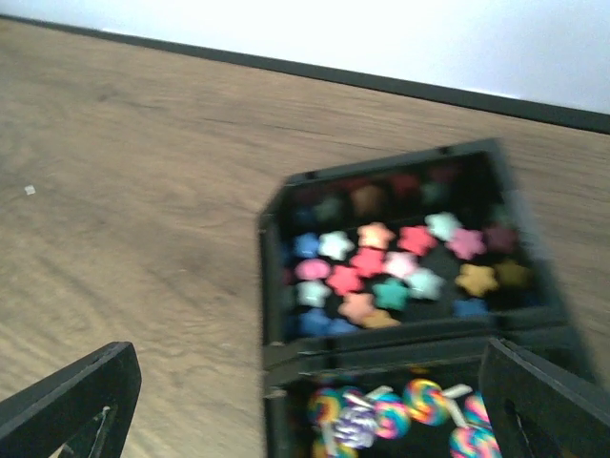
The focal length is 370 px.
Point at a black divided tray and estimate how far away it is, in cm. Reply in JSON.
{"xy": [481, 195], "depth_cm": 26.0}
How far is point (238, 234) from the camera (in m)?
0.339
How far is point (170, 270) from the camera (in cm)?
33.7
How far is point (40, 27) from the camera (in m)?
0.585
